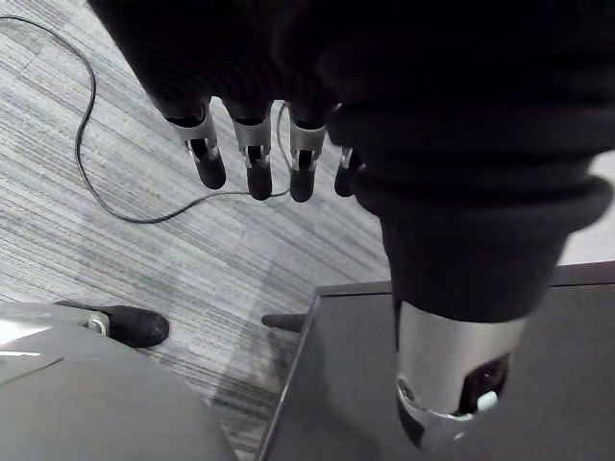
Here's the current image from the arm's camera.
From the lens, the point at (48, 205) is about 47.2 centimeters away.
The evenly lit floor near (96, 241) has a depth from the camera of 50.0 centimeters.
The distance between the lens and the point at (332, 357) is 35.4 centimeters.
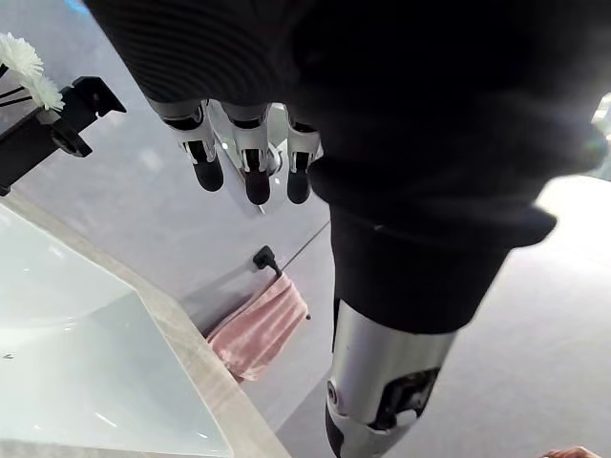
From the lens, the pink towel near (260, 326) is about 88.4 centimeters away.
The point at (83, 104) has a depth from the camera of 31.6 centimeters.
The distance between the lens and the point at (579, 336) is 95.8 centimeters.
